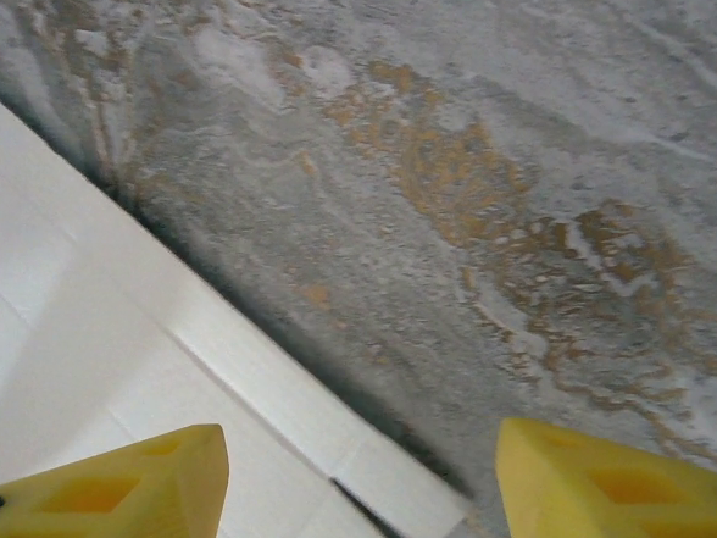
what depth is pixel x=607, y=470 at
Around 0.07 metres.
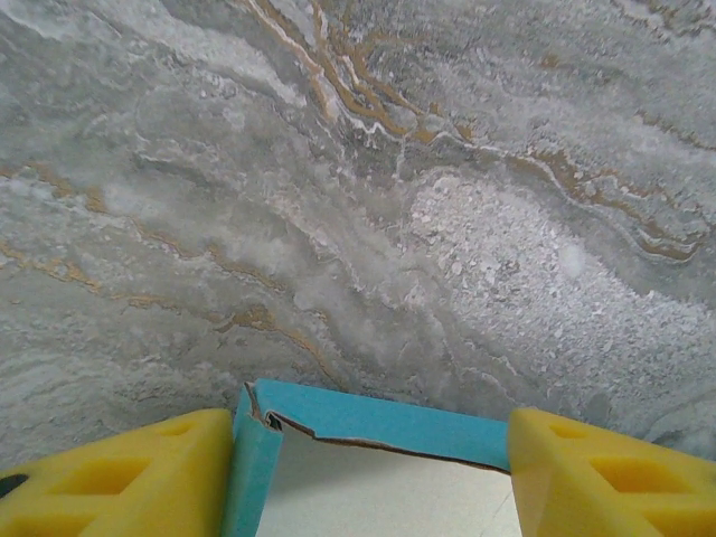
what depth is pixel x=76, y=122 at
Around 0.11 metres.
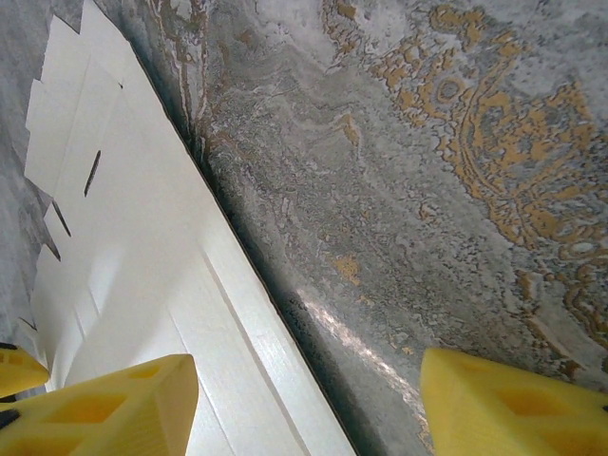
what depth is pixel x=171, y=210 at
Around 0.17 metres.
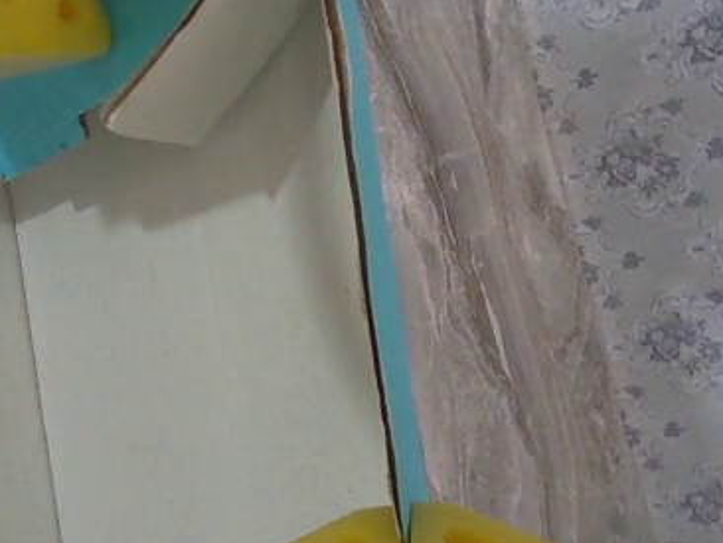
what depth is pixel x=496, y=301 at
Around 0.38 metres.
